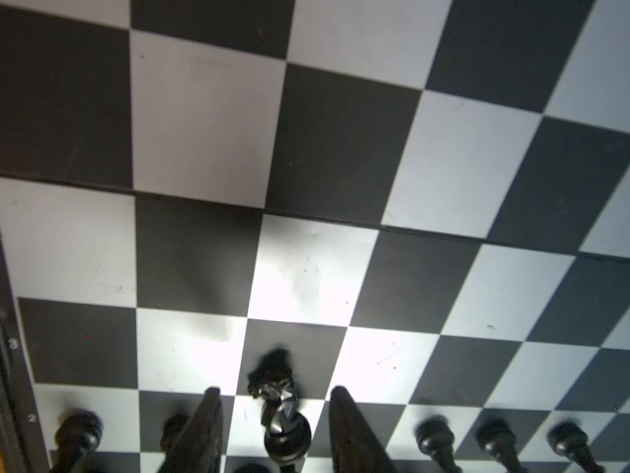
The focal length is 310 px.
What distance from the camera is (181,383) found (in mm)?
111

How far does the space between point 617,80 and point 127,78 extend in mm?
126

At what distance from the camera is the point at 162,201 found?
0.081m

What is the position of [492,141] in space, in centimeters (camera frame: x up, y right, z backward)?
(2.5, 4.9, -9.3)

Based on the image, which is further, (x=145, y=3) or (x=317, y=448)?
(x=317, y=448)

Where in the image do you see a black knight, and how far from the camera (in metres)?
[279, 417], 0.114 metres

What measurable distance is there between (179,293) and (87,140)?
4.8 cm

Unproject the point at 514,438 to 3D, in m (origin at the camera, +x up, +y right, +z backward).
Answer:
(-0.084, 0.087, -0.153)

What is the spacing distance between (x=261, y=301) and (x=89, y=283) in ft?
0.175

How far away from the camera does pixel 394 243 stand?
10.1 cm

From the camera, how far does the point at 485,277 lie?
11.5cm

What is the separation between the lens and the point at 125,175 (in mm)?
77

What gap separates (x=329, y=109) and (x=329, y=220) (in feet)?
0.097

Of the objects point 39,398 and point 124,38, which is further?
point 39,398

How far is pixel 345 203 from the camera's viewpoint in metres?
0.092

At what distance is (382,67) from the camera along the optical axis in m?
0.079

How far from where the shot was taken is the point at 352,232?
9.7 cm

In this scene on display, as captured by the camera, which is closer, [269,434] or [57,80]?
[57,80]
